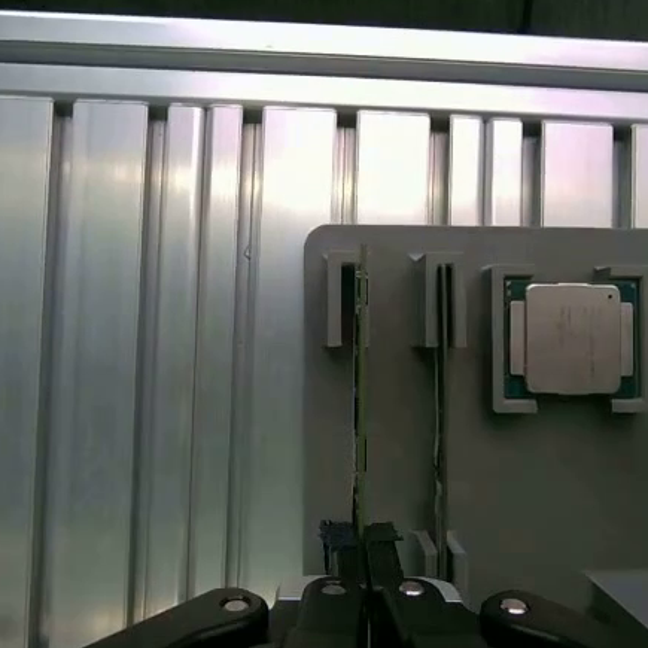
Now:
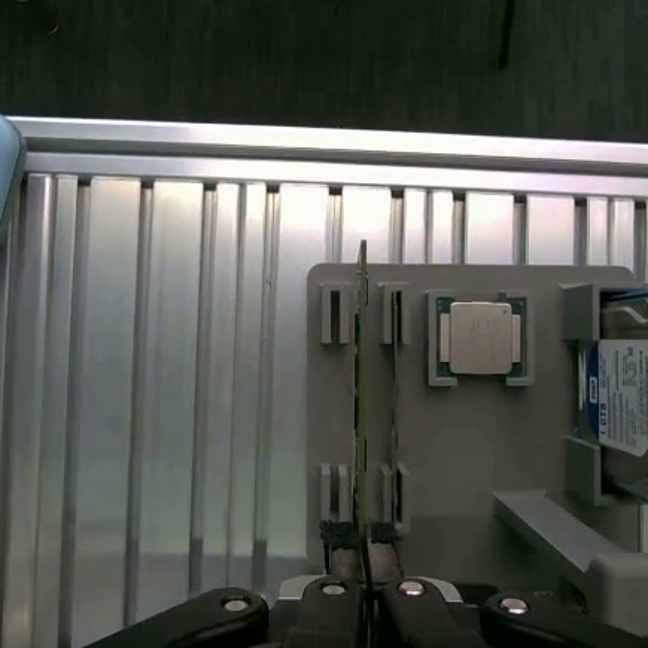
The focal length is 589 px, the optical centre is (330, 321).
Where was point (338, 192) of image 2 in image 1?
[351, 121]
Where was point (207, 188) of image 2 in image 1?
[154, 113]
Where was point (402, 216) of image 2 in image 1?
[447, 157]
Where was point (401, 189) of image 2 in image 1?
[445, 117]
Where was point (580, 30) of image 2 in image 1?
out of view
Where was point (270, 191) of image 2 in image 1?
[248, 118]
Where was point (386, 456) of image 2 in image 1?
[426, 520]
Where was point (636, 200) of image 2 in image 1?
out of view
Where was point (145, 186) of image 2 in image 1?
[60, 111]
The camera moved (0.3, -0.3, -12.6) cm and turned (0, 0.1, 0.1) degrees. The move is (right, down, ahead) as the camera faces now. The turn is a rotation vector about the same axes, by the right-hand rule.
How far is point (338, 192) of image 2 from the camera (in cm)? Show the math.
Same point in image 1: (351, 121)
Lens distortion: small
Corrected for the turn = (351, 121) rotated by (0, -0.1, -0.1) degrees = (350, 121)
Parallax in y = 121 - 192 = -71 px
Pixels from centre = 121 - 321 = -200 px
Depth = (focal length * move down - pixels from centre * move ahead) / parallax = (589 * (-0.3) - (-200) * (-12.6)) / (-71) = (-176.7 - 2520) / (-71) = -2696.7 / (-71) = 38.0 cm
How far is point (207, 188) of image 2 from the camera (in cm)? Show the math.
Same point in image 1: (154, 113)
Lens distortion: small
Corrected for the turn = (154, 113) rotated by (0, -0.1, -0.1) degrees = (153, 113)
Parallax in y = 113 - 188 = -75 px
Pixels from centre = 113 - 321 = -208 px
Depth = (focal length * move down - pixels from centre * move ahead) / parallax = (589 * (-0.3) - (-208) * (-12.6)) / (-75) = (-176.7 - 2620.8) / (-75) = -2797.5 / (-75) = 37.3 cm
